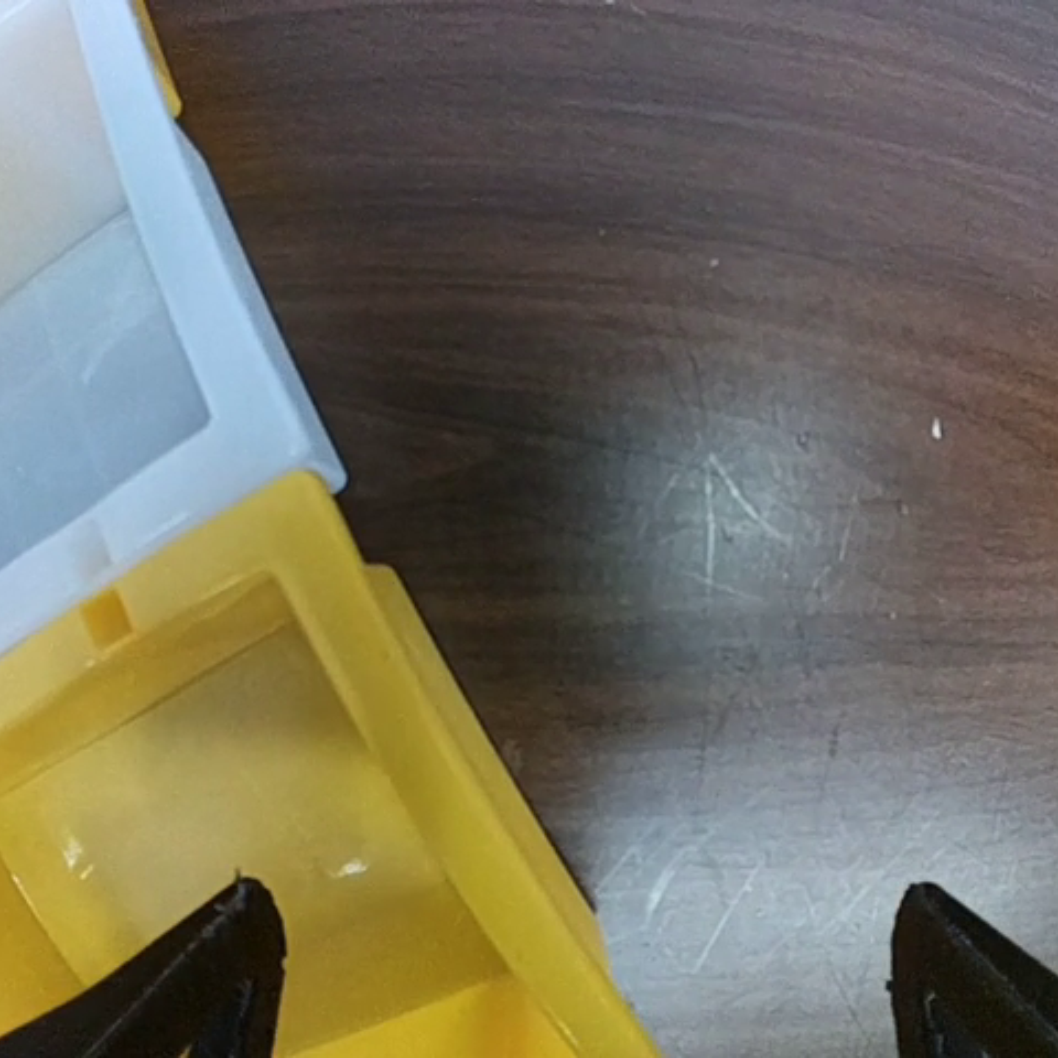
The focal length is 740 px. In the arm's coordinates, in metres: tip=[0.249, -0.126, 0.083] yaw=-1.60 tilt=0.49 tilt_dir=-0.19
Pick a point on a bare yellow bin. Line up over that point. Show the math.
Bare yellow bin: at (247, 710)
Going straight down, the gripper lands at: (586, 934)
Gap right in the picture ≈ -0.075 m
Gap up in the picture ≈ 0.020 m
Picture right, in the arm's axes = (cos(yaw), sin(yaw)) = (cos(-1.60), sin(-1.60)) = (-0.029, -1.000)
Picture up, in the arm's axes = (-sin(yaw), cos(yaw)) = (1.000, -0.029)
Move = gap right × picture right + gap up × picture up = -0.075 × (-0.029, -1.000) + 0.020 × (1.000, -0.029) = (0.022, 0.074) m
New position = tip + move = (0.249, -0.126) + (0.022, 0.074) = (0.271, -0.052) m
Distance to move = √(0.022² + 0.074²) = 0.077 m
Lined up to begin with (within 0.02 m)? 0.077 ≥ 0.02, so no
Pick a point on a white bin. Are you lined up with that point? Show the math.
White bin: at (78, 384)
Going straight down, the gripper lands at: (586, 934)
Gap right in the picture ≈ -0.126 m
Gap up in the picture ≈ 0.099 m
Picture right, in the arm's axes = (cos(yaw), sin(yaw)) = (cos(-1.60), sin(-1.60)) = (-0.029, -1.000)
Picture up, in the arm's axes = (-sin(yaw), cos(yaw)) = (1.000, -0.029)
Move = gap right × picture right + gap up × picture up = -0.126 × (-0.029, -1.000) + 0.099 × (1.000, -0.029) = (0.103, 0.123) m
New position = tip + move = (0.249, -0.126) + (0.103, 0.123) = (0.352, -0.003) m
Distance to move = √(0.103² + 0.123²) = 0.160 m
Lined up (within 0.02 m)? 0.160 ≥ 0.02, so no
